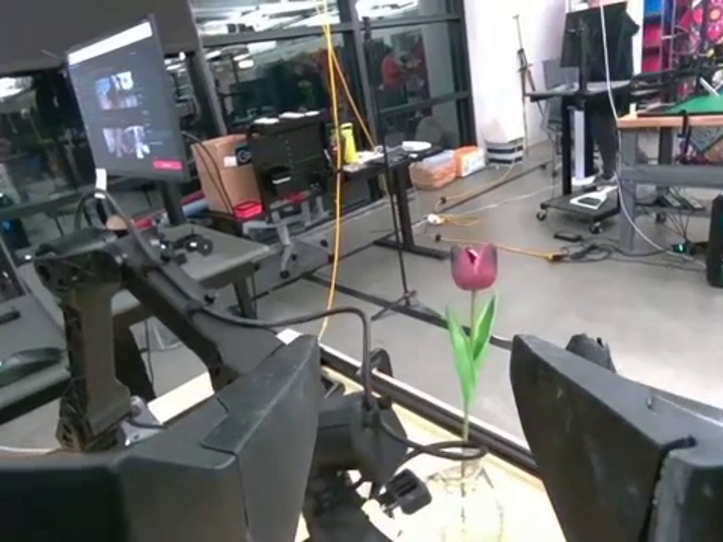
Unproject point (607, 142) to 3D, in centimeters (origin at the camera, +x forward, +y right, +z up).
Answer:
(356.2, 183.6, 96.1)

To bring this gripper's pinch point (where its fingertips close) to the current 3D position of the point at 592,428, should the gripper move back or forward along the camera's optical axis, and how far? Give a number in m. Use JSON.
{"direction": "back", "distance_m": 0.036}

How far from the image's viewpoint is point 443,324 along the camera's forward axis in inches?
103.81

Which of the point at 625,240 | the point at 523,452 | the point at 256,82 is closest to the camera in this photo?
the point at 523,452

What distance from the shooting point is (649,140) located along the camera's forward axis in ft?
9.489

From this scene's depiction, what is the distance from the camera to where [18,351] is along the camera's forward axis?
41.55 inches

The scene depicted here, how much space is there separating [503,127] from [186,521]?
5832mm

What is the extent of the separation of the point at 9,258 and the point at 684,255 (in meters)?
4.088

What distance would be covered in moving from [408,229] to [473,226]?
0.655 metres

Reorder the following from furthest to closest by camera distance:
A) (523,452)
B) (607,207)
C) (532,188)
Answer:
1. (532,188)
2. (607,207)
3. (523,452)

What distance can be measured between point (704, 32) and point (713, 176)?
196.0 centimetres

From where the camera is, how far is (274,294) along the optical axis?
134.51 inches

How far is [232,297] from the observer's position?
310.2cm

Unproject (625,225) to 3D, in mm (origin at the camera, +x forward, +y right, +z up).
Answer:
(3054, 1692, 295)

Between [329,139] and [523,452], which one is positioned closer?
[523,452]

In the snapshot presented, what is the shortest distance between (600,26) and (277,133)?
221.7 centimetres

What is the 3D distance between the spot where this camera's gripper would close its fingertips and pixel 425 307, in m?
2.772

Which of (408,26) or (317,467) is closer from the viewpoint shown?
(317,467)

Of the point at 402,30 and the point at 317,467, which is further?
the point at 402,30

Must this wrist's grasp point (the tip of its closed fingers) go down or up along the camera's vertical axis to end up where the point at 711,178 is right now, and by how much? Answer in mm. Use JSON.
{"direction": "up", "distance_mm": 506}

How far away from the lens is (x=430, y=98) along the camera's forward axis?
5289 millimetres

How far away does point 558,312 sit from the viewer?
2546 mm

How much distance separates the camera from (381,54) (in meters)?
4.828

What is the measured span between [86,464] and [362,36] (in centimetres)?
500.6

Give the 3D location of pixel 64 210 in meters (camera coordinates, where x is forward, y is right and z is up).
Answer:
(3.346, -2.003, 0.412)

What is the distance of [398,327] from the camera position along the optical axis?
8.887ft

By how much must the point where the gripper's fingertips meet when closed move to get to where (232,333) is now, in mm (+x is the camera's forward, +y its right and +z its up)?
(370, -139, -42)
